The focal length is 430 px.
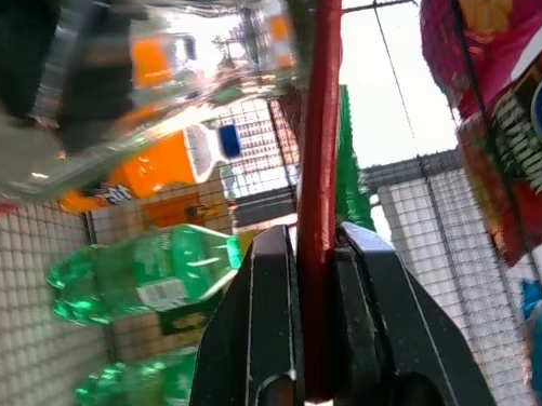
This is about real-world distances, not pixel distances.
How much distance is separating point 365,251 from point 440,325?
1.8 cm

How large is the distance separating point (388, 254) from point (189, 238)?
0.272m

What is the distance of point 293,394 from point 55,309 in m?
0.329

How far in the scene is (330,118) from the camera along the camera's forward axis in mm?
80

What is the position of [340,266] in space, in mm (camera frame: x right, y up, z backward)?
(12, -11, -75)

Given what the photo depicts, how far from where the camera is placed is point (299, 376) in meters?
0.060

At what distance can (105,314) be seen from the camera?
1.127 ft

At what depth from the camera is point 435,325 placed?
0.066 m

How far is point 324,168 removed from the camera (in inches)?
3.05

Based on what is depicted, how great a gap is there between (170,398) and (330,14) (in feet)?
1.047

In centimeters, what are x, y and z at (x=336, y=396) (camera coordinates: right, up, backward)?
(1.1, -3.2, -7.0)

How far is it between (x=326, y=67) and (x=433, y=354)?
0.180 feet

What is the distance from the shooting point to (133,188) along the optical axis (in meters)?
0.353

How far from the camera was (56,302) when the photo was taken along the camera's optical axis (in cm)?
33.5

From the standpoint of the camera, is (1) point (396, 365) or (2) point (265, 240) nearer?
(1) point (396, 365)

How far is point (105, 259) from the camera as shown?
0.347m

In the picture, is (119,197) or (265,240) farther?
(119,197)

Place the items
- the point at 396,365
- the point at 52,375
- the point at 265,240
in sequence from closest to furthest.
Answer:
the point at 396,365, the point at 265,240, the point at 52,375

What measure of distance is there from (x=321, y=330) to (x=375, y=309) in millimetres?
11

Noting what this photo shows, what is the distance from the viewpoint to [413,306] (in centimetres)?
6.8

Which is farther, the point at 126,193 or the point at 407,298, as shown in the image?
the point at 126,193

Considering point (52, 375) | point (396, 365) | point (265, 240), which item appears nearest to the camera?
point (396, 365)

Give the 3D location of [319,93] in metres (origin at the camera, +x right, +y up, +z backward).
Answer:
(0.009, 0.021, -0.082)
